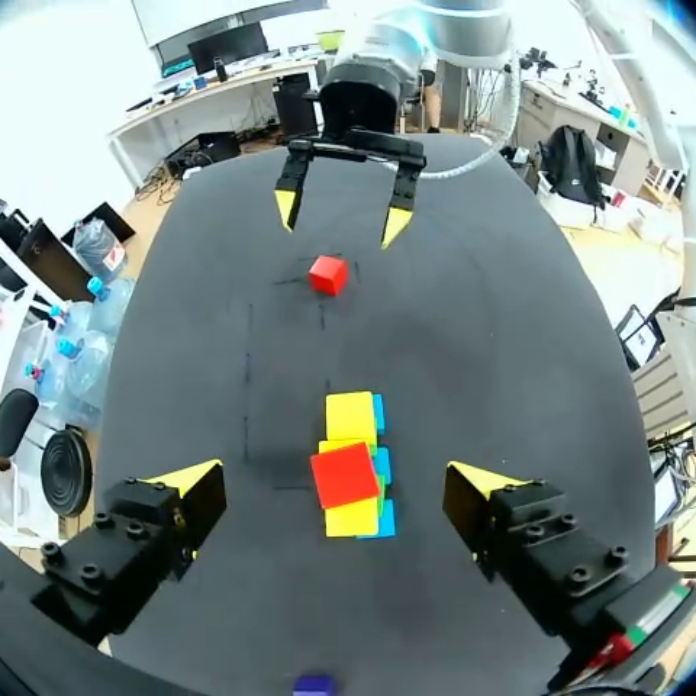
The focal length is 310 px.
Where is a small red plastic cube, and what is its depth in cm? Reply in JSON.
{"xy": [329, 271], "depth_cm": 32.3}
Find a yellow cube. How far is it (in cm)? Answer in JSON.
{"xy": [350, 412], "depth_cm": 19.2}
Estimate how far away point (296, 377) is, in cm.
30.6
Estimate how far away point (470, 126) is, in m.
1.843
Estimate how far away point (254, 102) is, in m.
2.058
